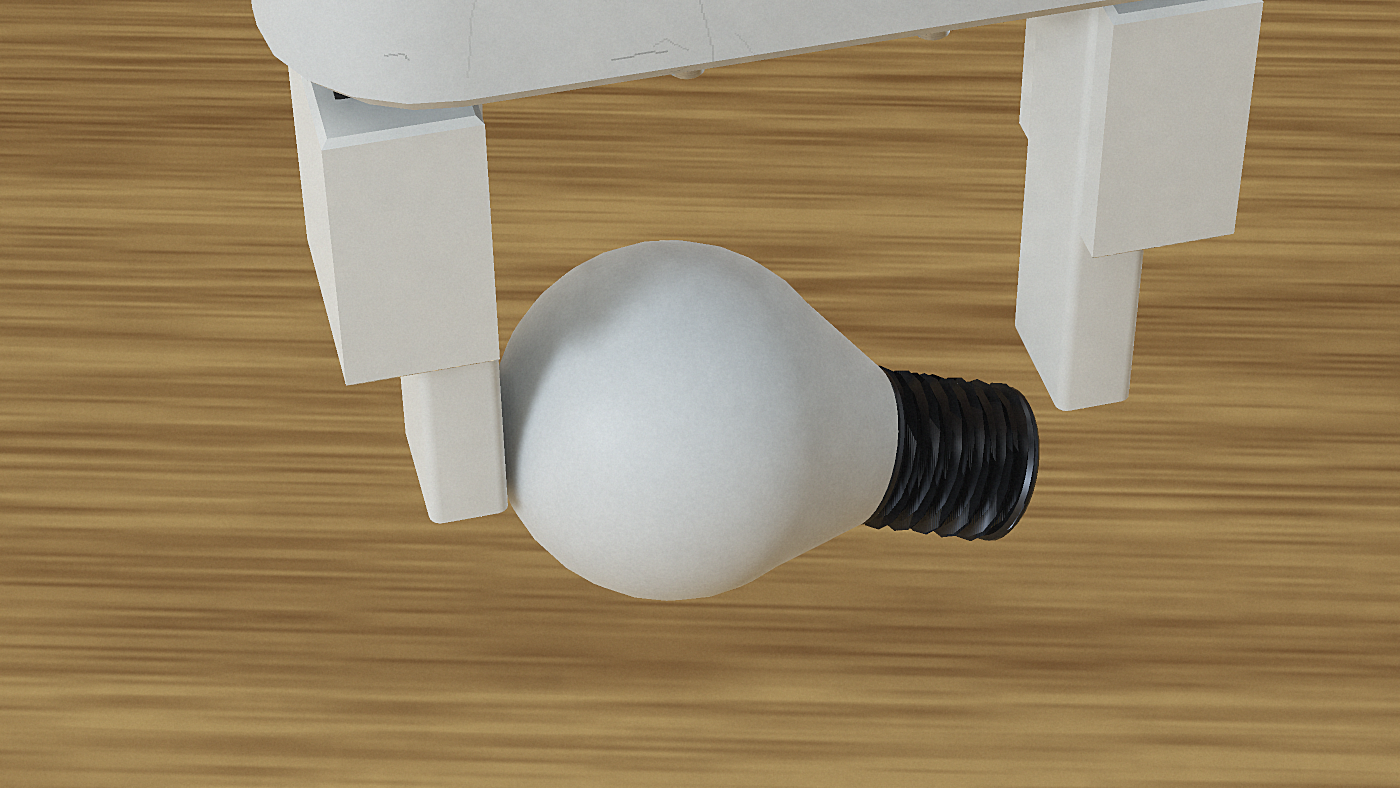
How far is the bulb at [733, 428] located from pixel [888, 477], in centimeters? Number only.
3.7
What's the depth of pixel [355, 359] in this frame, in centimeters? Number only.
46.2
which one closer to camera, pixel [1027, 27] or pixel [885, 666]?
pixel [1027, 27]
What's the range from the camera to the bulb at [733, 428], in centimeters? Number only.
48.1
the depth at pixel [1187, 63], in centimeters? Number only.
46.4
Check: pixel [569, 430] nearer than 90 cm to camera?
yes
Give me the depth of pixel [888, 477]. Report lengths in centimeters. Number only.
50.9
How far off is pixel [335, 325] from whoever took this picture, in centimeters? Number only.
46.4
